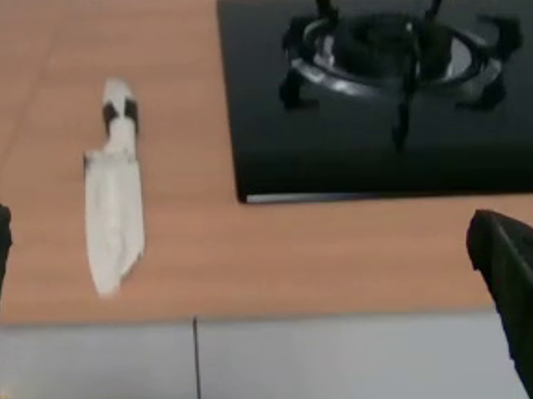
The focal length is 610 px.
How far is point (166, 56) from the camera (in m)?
0.609
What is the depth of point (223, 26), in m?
0.646
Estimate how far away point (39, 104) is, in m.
0.549
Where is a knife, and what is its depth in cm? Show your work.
Position in the image: (110, 164)
Edges: (86, 187), (140, 185)
Apparent size = √((140 − 86)² + (187 − 185)²) = 54 px
Physical size ≈ 3.9 cm
Distance from the camera = focal length × physical size / apparent size = 610 × 3.9 / 54 = 44.1 cm
